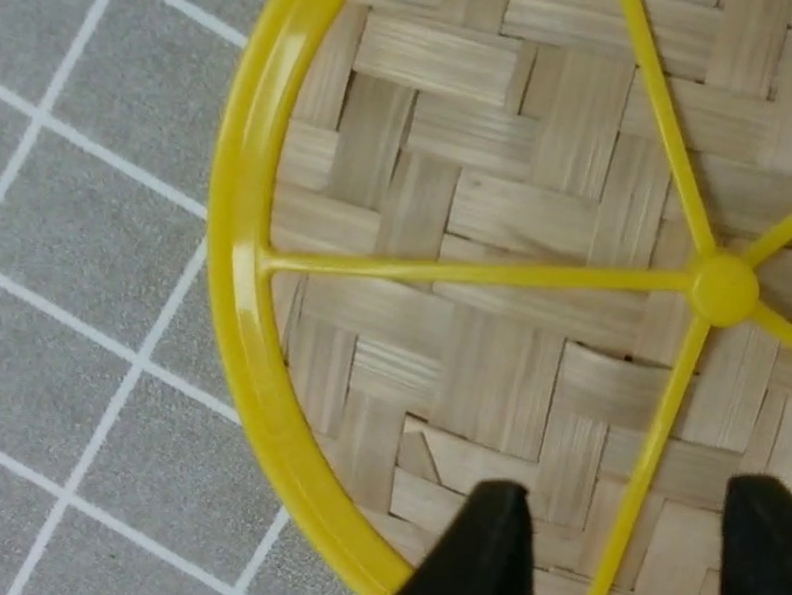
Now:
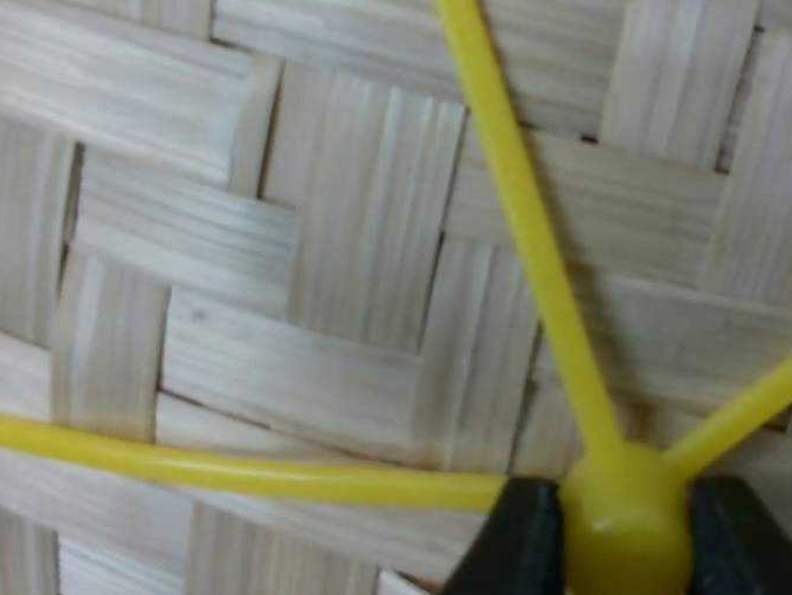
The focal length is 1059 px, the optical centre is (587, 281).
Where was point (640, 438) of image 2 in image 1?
moved
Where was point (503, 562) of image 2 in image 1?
on the gripper
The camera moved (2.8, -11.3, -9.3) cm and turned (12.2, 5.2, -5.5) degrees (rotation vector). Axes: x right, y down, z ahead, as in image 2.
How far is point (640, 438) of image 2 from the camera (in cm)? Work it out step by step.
In image 1: it moved, so can't triangulate
Depth by eye ≈ 12.4 cm
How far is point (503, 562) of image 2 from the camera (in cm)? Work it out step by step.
In image 1: it moves with the camera, so can't triangulate
Depth by eye ≈ 9.4 cm
